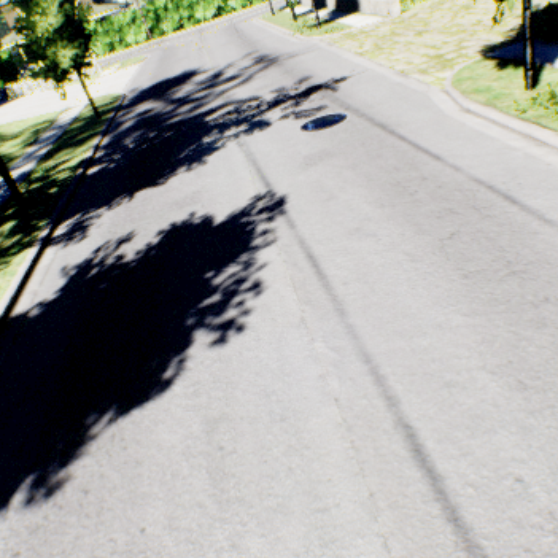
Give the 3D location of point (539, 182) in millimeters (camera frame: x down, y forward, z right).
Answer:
(-1332, 6867, 3519)

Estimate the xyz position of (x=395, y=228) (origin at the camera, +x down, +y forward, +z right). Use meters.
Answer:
(-0.71, 6.90, 1.57)

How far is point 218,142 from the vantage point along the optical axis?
41.9 feet

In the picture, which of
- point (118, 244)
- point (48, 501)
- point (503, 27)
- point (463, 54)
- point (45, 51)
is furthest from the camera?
point (45, 51)

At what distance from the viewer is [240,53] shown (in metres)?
25.3

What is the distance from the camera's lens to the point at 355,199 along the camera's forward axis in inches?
313

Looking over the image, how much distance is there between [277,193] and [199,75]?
16.4 meters

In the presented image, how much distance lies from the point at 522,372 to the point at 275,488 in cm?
227

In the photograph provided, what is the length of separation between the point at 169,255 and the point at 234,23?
39.3 m

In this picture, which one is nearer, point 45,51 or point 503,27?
point 503,27

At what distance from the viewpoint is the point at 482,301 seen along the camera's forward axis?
5.24m

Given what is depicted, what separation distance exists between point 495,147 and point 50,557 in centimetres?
792

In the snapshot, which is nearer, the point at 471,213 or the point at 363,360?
the point at 363,360

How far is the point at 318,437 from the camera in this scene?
4424 millimetres

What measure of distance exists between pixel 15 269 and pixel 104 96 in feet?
63.0

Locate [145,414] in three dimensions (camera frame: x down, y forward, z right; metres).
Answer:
(1.36, 5.27, -1.37)

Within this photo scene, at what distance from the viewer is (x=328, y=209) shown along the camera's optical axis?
7938mm

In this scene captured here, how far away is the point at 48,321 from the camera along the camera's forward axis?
7.49 metres

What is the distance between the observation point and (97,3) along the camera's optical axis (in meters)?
61.3

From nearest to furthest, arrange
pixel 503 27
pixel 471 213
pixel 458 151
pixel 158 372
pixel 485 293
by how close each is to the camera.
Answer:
pixel 485 293, pixel 158 372, pixel 471 213, pixel 458 151, pixel 503 27

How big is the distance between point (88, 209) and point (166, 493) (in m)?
8.43

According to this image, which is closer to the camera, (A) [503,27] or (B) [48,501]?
(B) [48,501]

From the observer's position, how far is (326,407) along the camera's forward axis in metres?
4.67
